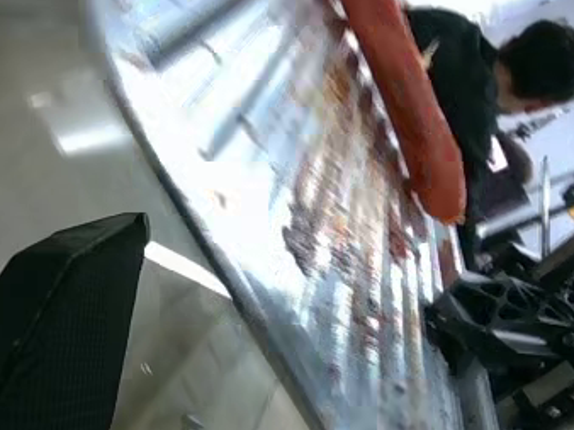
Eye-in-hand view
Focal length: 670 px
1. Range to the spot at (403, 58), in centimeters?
27.7
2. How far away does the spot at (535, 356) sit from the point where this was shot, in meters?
0.208
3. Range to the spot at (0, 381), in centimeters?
6.2
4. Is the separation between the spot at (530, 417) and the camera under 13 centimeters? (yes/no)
No
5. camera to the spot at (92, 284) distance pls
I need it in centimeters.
8.3
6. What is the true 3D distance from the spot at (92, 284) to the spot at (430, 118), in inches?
8.5
